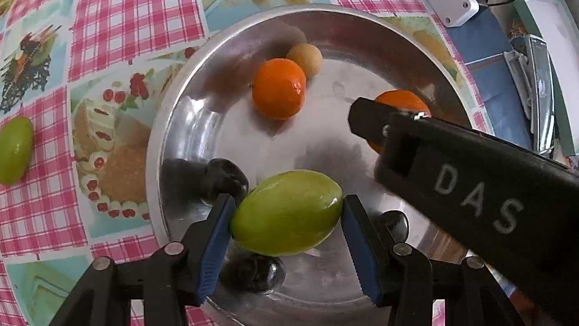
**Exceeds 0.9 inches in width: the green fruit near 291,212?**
yep

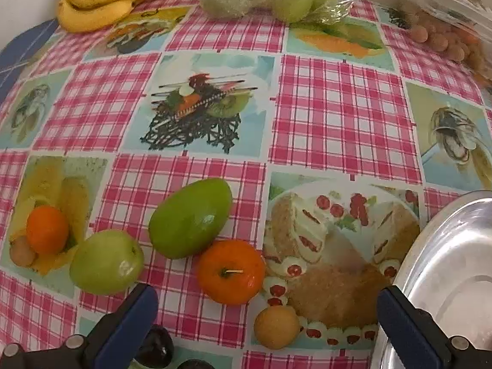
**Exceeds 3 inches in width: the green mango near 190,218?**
nope

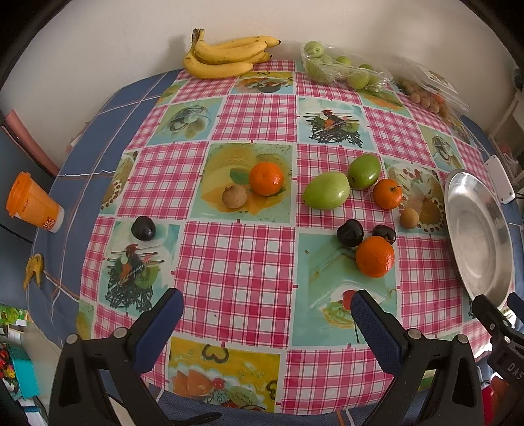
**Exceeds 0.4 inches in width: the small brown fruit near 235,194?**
yep

